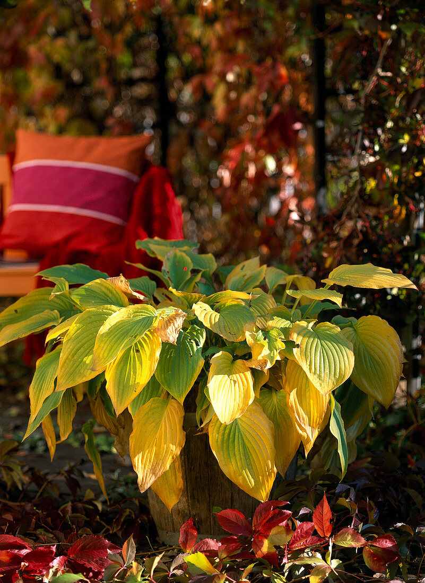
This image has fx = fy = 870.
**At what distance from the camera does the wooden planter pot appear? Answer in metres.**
about 1.97 metres

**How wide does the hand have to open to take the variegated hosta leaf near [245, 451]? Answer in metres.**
about 0.12 metres

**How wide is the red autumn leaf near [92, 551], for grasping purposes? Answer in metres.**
about 0.07 metres

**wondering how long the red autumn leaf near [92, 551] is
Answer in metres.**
about 0.11 metres

